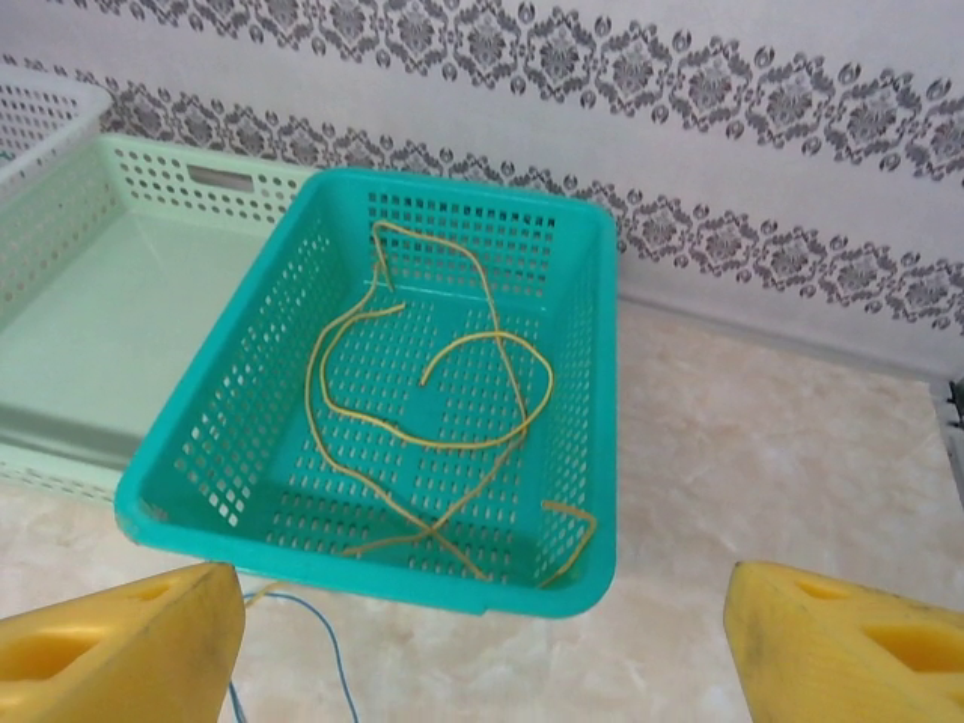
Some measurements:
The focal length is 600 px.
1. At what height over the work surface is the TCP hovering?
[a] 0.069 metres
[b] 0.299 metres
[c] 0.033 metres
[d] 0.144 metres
b
